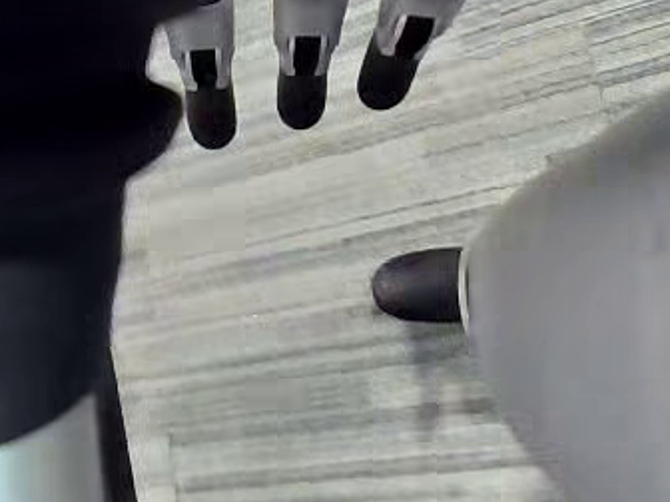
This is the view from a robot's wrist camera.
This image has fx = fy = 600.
From the viewpoint of this photo, the surface at <373, 429> is 647 mm away.
The surface at <68, 10> is at a depth of 57 mm.
In this image, the depth of the surface at <224, 226> is roughly 712 mm.
The range from the camera to the surface at <332, 196> is 682 mm.
